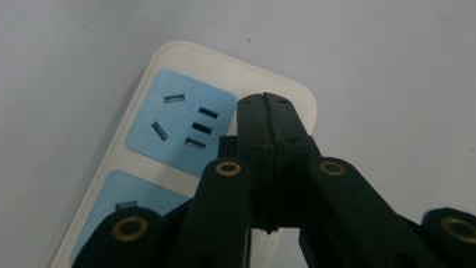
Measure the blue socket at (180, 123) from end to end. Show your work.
Actual size ≈ 3.4 cm
Edges: (164, 164), (198, 81)
Size in the image = √((198 − 164)² + (164 − 81)²) = 90 px
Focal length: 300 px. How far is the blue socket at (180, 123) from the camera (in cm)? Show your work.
Distance = focal length × actual size ÷ size in the image = 300 × 3.4 ÷ 90 = 11.3 cm
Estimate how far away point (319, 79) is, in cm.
15.4
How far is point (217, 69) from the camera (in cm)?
12.2
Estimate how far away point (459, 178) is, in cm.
14.4
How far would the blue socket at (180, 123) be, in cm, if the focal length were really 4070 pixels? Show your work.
Distance = focal length × actual size ÷ size in the image = 4070 × 3.4 ÷ 90 = 153.8 cm
